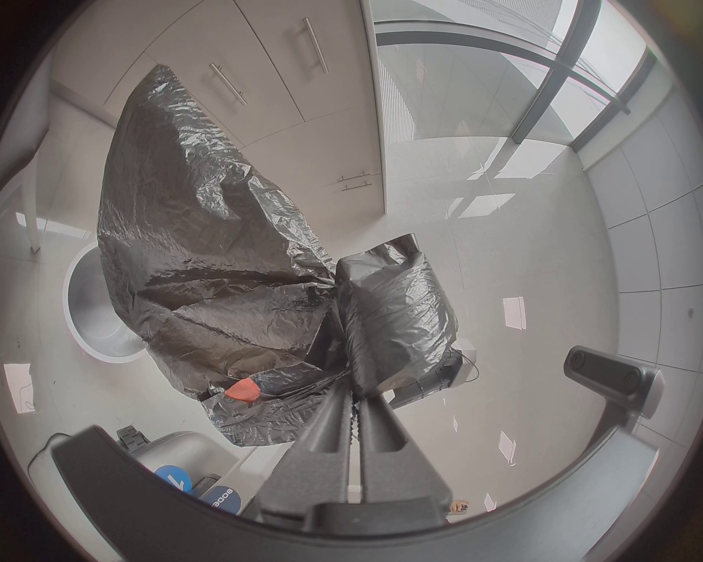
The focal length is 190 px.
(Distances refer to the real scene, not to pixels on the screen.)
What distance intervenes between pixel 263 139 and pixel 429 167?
3.677ft

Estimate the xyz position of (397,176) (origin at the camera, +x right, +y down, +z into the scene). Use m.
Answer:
(0.316, -0.729, 1.193)

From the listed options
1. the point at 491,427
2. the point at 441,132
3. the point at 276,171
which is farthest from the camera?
the point at 441,132

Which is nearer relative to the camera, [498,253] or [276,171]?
[276,171]

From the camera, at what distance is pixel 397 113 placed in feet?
3.106

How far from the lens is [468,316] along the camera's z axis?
101.8 centimetres

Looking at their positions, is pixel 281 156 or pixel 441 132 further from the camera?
pixel 441 132

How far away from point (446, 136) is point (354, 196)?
3.312 feet

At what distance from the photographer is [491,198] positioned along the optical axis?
41.07 inches

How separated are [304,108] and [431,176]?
1027 mm

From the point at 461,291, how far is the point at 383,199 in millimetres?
711

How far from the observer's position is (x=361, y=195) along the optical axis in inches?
37.48

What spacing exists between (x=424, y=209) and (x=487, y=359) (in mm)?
1033

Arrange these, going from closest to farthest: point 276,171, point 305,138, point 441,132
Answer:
1. point 305,138
2. point 276,171
3. point 441,132

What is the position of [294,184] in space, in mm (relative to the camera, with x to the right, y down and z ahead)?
(-257, -436, 775)

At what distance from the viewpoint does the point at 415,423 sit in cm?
100.6

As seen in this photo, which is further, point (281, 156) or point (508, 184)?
point (508, 184)

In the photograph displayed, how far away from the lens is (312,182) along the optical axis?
785 mm

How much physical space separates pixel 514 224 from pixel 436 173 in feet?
2.080

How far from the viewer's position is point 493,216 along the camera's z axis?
1031 millimetres

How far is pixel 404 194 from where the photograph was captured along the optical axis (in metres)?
1.170

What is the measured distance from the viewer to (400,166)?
1.197 meters

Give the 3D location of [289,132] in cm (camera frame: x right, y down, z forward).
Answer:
(-19.7, -47.7, 49.2)
